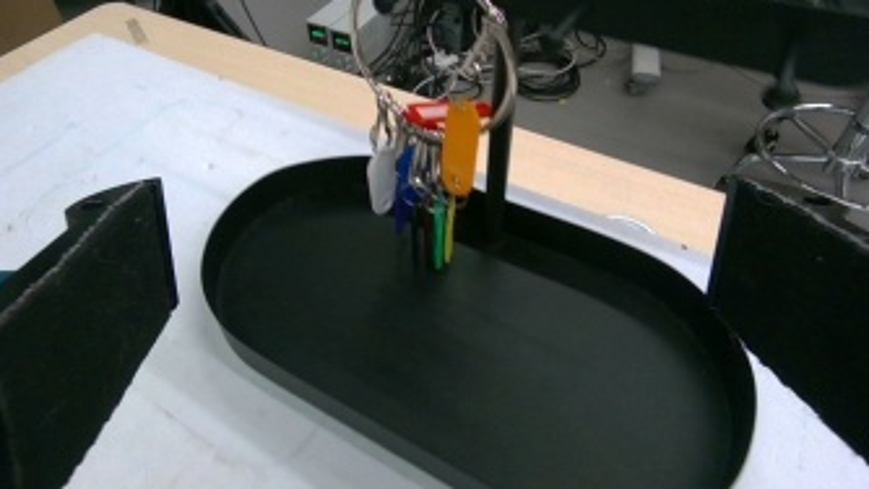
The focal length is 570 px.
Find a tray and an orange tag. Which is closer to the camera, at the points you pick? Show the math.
Tray: at (539, 365), depth ≈ 30.0 cm
Orange tag: at (461, 118), depth ≈ 26.3 cm
Comparison: 26.3 < 30.0
Closer to the camera: orange tag
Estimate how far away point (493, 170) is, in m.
0.307
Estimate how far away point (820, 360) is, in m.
0.074
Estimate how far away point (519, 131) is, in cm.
47.0
